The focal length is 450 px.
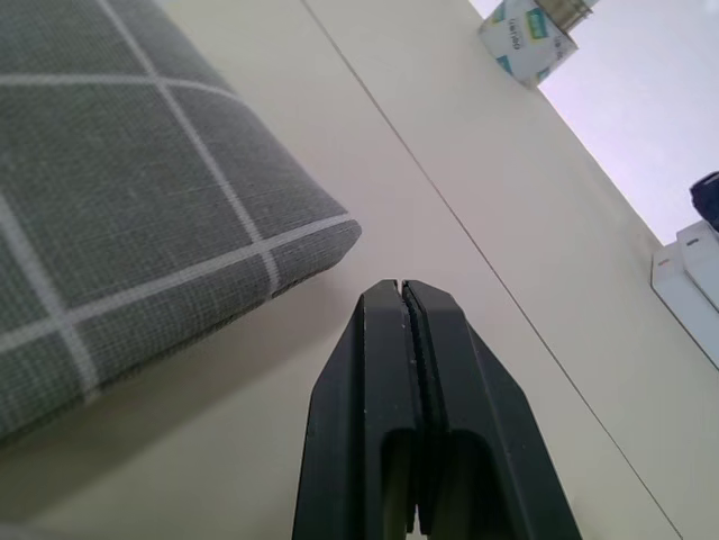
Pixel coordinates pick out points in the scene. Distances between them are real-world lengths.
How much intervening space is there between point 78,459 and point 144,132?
6.4 cm

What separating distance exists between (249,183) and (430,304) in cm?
5.1

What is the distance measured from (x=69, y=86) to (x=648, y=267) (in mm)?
446

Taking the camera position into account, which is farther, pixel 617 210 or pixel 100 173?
pixel 617 210

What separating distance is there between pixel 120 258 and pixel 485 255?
0.172 metres

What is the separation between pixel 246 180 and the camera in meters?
0.103

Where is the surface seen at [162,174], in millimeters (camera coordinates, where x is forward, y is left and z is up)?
(89, 39, 19)

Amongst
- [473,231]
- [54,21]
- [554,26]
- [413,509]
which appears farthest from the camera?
[554,26]

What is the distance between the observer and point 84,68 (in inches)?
3.51

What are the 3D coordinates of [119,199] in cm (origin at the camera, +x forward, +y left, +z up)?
(8.1, 4.3, 1.3)

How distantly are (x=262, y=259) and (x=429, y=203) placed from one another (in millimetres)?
129

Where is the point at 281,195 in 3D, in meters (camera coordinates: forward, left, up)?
(0.107, 0.017, 0.017)

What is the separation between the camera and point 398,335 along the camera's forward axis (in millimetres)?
72

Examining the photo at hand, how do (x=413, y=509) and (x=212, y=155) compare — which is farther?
(x=212, y=155)

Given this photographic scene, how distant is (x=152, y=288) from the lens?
7.5cm

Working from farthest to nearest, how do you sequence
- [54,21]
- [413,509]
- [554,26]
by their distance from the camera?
[554,26] → [54,21] → [413,509]

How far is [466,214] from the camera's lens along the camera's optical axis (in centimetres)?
22.3

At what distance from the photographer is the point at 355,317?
8.8 cm

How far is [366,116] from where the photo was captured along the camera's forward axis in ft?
0.696

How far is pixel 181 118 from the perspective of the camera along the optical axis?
0.100m

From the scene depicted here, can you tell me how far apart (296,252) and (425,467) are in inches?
2.19

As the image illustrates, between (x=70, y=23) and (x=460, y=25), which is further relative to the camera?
(x=460, y=25)

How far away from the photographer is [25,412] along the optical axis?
0.208 feet
